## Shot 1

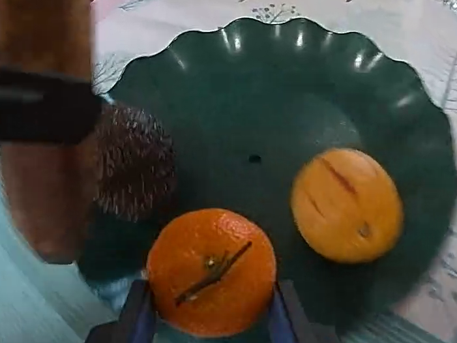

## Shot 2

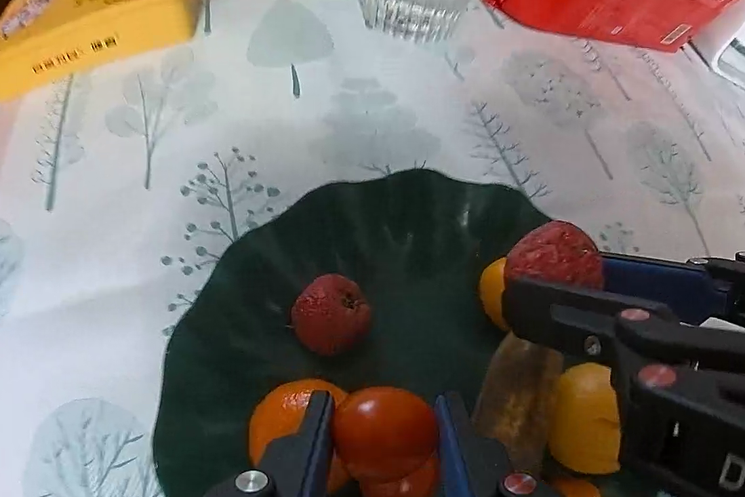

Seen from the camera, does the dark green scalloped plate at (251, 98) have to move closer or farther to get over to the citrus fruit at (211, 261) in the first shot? closer
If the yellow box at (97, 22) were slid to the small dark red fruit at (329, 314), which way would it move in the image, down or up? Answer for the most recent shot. down
